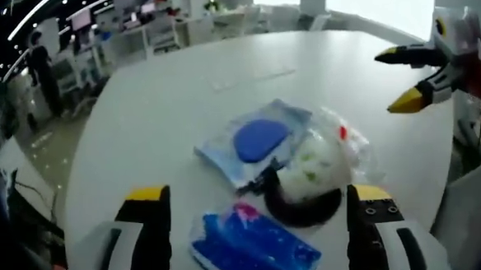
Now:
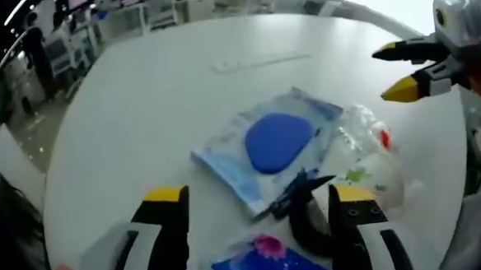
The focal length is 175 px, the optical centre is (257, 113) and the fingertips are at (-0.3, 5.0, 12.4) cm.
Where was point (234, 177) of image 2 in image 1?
[225, 165]
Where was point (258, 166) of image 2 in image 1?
[243, 157]
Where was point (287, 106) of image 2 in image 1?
[268, 114]
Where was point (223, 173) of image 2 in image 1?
[218, 162]
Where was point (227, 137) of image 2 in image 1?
[220, 137]
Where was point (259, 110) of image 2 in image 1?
[246, 118]
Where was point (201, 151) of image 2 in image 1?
[201, 147]
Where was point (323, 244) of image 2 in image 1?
[289, 213]
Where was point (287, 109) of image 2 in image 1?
[268, 116]
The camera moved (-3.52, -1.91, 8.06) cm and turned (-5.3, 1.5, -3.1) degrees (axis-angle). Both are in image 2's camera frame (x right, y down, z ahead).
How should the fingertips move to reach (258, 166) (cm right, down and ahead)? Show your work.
Same point in image 1: (243, 157)
Lens distortion: small
Corrected for the turn = (243, 157) rotated by (5.3, -1.5, 3.1) degrees = (237, 139)
Shift in y = 139 - 166 = -27 px
Pixels from centre = 139 - 113 = 26 px
Depth = (focal length × move down - pixels from centre × move ahead) / shift = (175 × (-1.91) - 26 × 8.06) / (-27) = (-334.25 - 209.56) / (-27) = -543.81 / (-27) = 20.1 cm
Right of the camera ≈ 0.1 cm
Down from the camera ≈ 6.3 cm
Offset = (right, down, depth) - fingertips = (0.1, 6.3, 20.1) - (-0.3, 5.0, 12.4) = (0.4, 1.3, 7.7) cm
Between the fingers? no
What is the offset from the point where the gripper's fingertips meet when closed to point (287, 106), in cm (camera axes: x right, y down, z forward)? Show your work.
Same point in image 1: (268, 114)
Lens distortion: small
Corrected for the turn = (268, 114) rotated by (5.3, -1.5, 3.1) degrees = (264, 98)
Shift in x = 264 - 287 = -23 px
Pixels from centre = 264 - 257 = 7 px
Depth = (focal length × move right - pixels from centre × move ahead) / shift = (175 × (-3.52) - 7 × 8.06) / (-23) = (-616 - 56.42) / (-23) = -672.42 / (-23) = 29.2 cm
Right of the camera = (x - centre x) × depth / focal length = (287 - 257) × 29.2 / 175 = 5.0 cm
Down from the camera = (y - centre y) × depth / focal length = (106 - 113) × 29.2 / 175 = -1.2 cm
Offset = (right, down, depth) - fingertips = (5.0, -1.2, 29.2) - (-0.3, 5.0, 12.4) = (5.3, -6.2, 16.8) cm
Between the fingers? no
